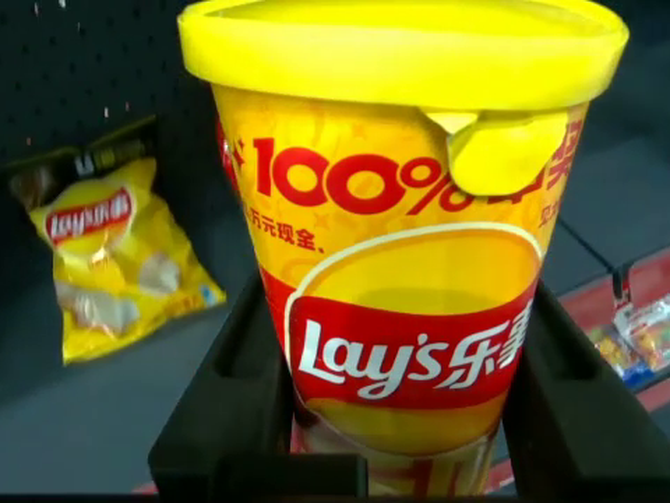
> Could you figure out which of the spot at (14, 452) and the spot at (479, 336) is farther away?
spot at (14, 452)
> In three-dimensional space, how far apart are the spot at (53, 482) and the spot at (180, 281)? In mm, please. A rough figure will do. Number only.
200
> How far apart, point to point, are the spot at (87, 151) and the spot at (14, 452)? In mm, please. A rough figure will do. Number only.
292
